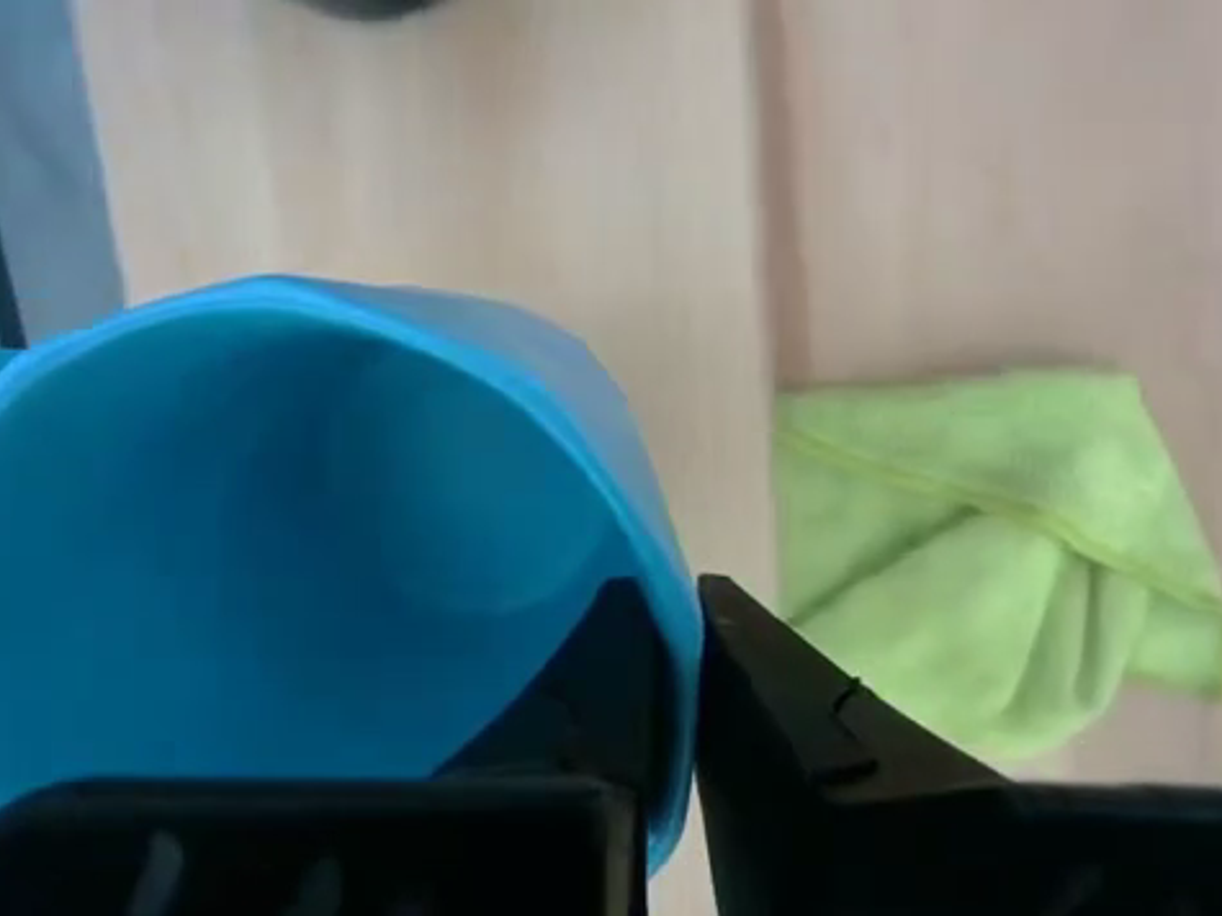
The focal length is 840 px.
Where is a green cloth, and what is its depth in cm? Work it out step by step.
Location: (1002, 577)
Opposite edges: (987, 378), (1020, 757)
Size in the image = √((1020 − 987)² + (757 − 378)²) = 380 px
Physical size ≈ 15.2 cm
Depth = focal length × physical size / size in the image = 840 × 15.2 / 380 = 33.6 cm
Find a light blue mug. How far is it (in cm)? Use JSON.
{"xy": [281, 500], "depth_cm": 14.2}
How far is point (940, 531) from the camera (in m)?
0.321
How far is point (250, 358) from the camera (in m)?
0.120
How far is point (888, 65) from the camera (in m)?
0.313
